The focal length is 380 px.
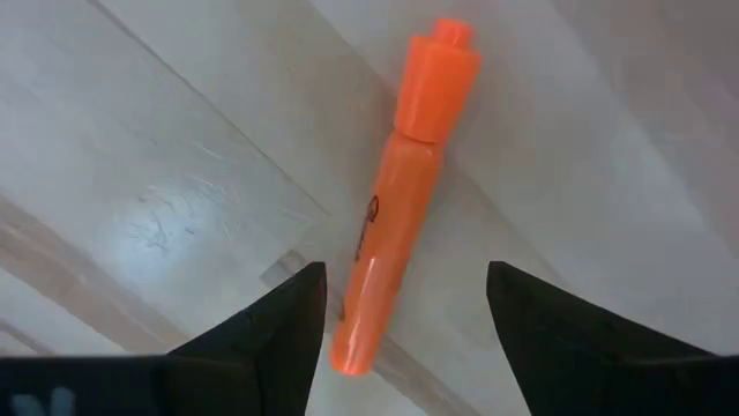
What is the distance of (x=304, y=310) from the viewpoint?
8.2 centimetres

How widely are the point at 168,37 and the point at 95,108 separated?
0.040m

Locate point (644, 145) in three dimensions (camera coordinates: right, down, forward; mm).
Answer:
(78, -19, 106)

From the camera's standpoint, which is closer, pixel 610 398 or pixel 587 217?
pixel 610 398

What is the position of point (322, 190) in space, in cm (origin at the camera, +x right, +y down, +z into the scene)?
(-1.6, -0.7, 12.8)

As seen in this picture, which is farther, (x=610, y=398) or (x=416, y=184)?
(x=416, y=184)

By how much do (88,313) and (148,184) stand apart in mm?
89

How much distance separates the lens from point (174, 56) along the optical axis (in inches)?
4.50

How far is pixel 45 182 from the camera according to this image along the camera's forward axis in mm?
144

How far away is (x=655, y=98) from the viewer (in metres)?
0.100

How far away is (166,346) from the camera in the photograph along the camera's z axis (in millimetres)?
180

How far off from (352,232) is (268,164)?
3.7cm

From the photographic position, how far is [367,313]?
0.418ft

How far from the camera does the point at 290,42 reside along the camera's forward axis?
0.353 ft

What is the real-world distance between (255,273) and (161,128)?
2.48 inches

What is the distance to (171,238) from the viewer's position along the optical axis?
0.148m

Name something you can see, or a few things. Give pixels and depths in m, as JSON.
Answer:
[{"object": "orange marker", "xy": [397, 184], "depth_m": 0.107}]

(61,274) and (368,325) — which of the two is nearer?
(368,325)
